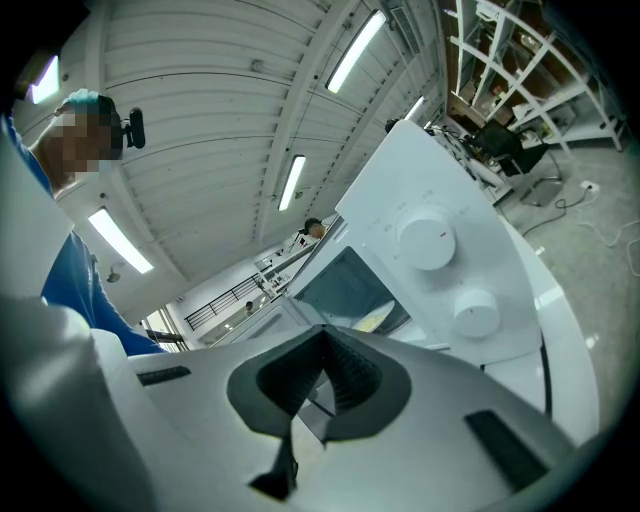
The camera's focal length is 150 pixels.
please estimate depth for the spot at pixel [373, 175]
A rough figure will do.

That's 10 centimetres.

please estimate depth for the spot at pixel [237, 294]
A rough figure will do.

That's 452 centimetres.

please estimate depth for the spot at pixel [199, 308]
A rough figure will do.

That's 379 centimetres.

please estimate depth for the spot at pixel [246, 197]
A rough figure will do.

That's 236 centimetres.

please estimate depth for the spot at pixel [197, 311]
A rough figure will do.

That's 385 centimetres.

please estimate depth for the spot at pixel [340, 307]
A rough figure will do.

That's 45 centimetres.

